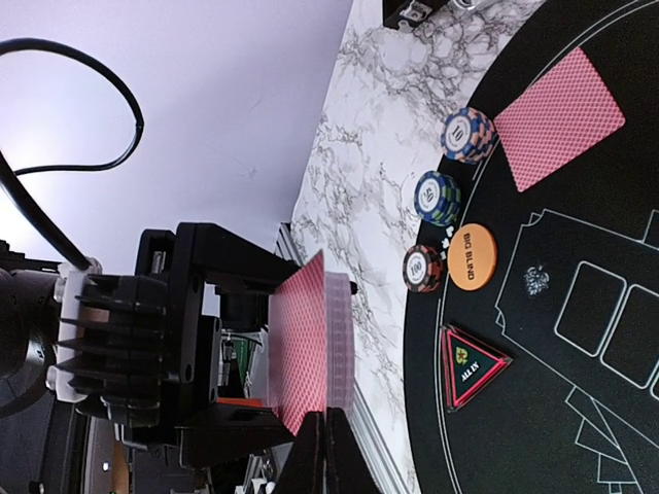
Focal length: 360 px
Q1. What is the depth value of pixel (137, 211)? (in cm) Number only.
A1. 66.3

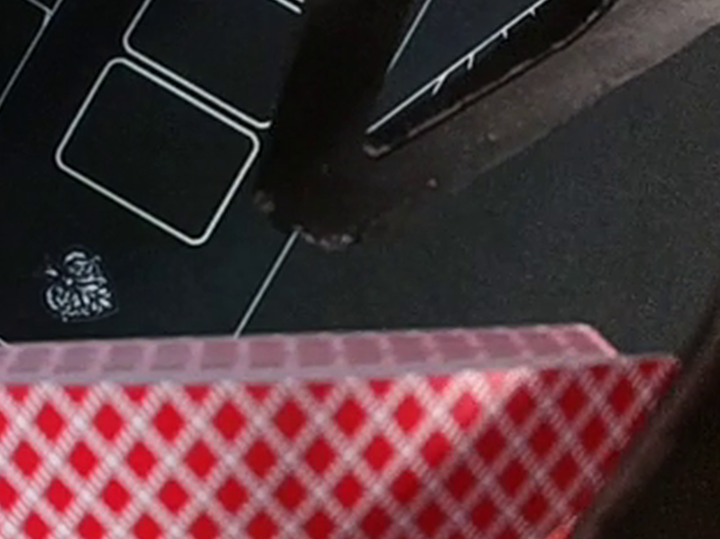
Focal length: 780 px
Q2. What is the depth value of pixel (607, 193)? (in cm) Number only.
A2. 22.5

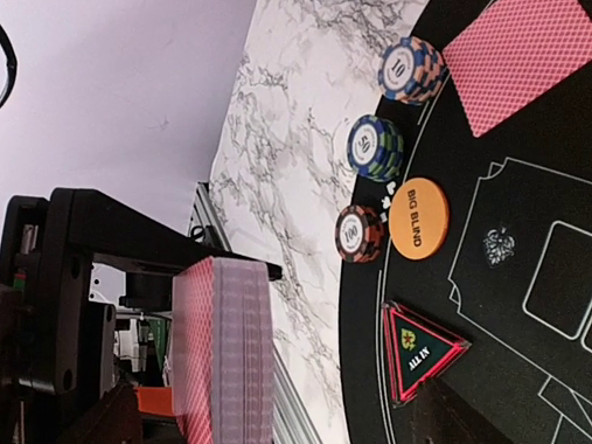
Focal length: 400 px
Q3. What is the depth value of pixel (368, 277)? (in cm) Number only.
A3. 27.9

